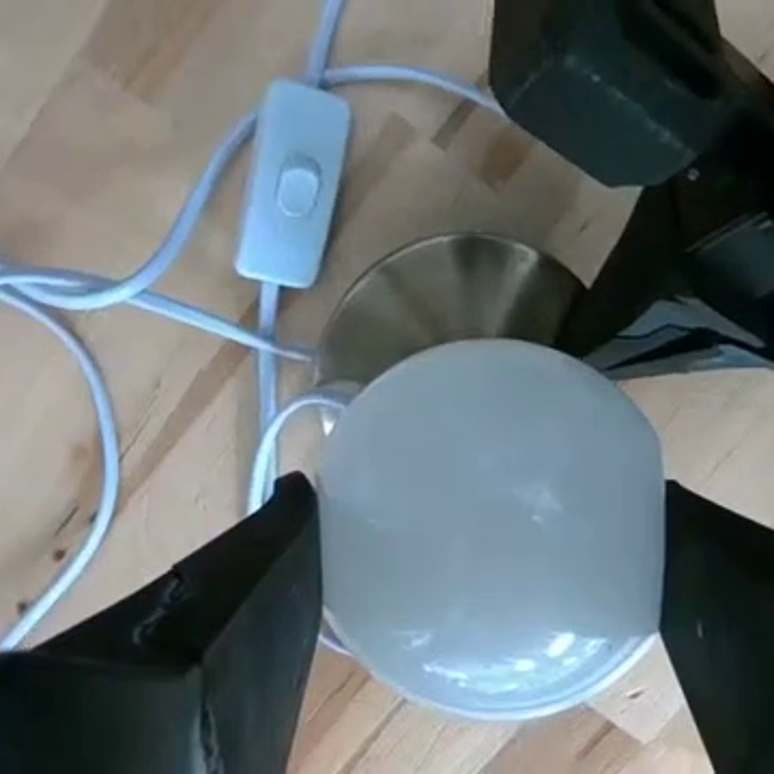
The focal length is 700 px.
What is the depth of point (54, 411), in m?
0.249
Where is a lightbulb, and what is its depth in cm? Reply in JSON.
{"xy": [491, 465], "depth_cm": 9.6}
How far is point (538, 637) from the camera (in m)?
0.095
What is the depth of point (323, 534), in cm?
9.9
